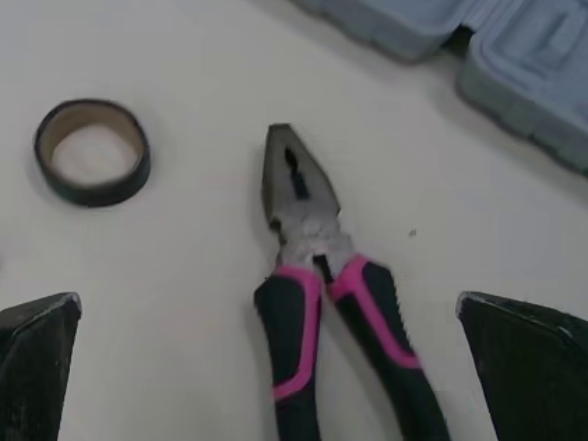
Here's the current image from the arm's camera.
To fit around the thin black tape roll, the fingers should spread 4 cm.
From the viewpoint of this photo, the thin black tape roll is 22 cm away.
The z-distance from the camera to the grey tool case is 24 cm.
